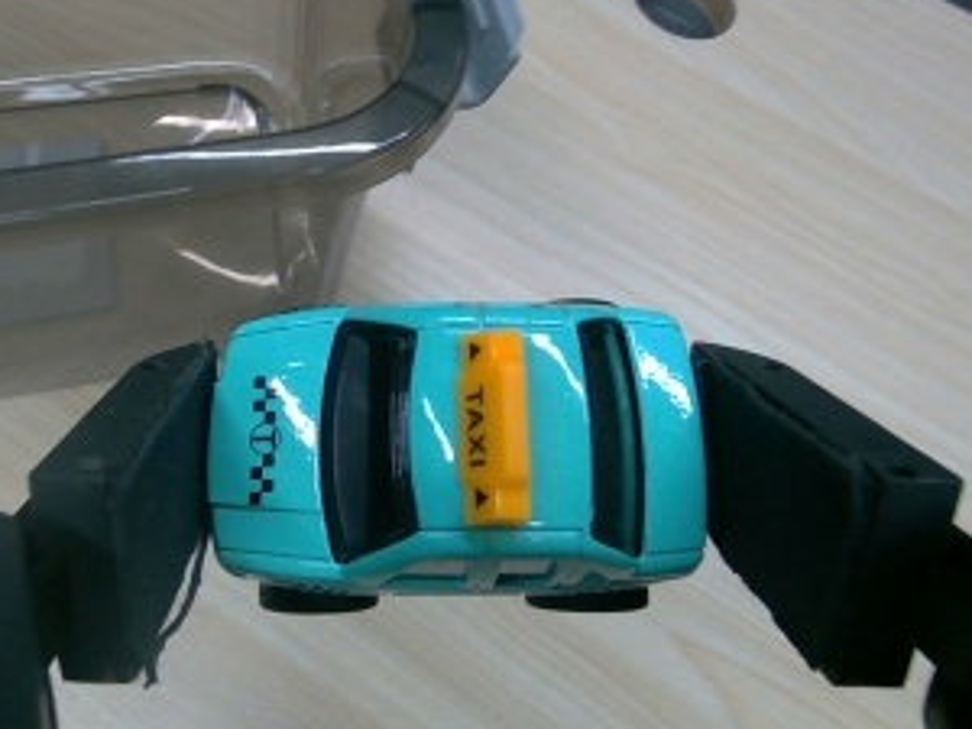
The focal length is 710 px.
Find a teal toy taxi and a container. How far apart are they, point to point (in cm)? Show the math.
Teal toy taxi: pixel (458, 445), depth ≈ 7.4 cm
Container: pixel (108, 108), depth ≈ 27.1 cm
Offset in the image plane ≈ 15.3 cm
Depth offset = 27.1 − 7.4 = 19.7 cm
Total distance = √(offset in the image plane² + depth offset²) = √(15.3² + 19.7²) = 24.9 cm
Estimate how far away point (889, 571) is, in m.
0.064
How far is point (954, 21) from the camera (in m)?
0.342
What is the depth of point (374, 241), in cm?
26.2
